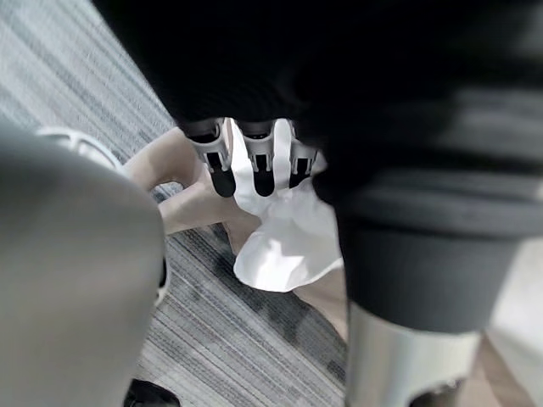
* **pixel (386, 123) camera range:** 2.2 inches.
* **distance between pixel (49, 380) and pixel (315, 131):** 6.0 inches.
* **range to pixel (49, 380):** 4.4 inches.
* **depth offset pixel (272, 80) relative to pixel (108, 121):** -15.9 inches.
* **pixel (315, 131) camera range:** 2.6 inches.
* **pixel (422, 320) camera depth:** 2.6 inches.
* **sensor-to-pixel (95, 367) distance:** 5.3 inches.
